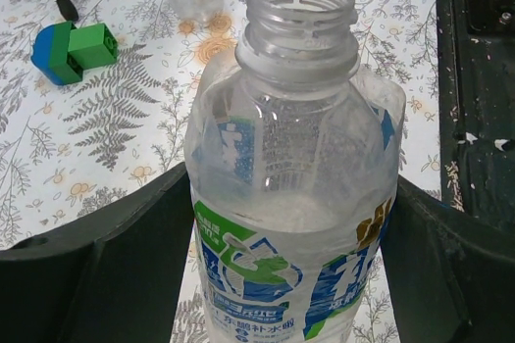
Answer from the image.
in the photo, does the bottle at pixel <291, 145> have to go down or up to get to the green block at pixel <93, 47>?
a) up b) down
a) up
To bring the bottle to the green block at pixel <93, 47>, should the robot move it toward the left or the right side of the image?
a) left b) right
a) left
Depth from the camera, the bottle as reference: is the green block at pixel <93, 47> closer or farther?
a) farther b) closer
a) farther
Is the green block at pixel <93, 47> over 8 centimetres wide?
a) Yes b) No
b) No
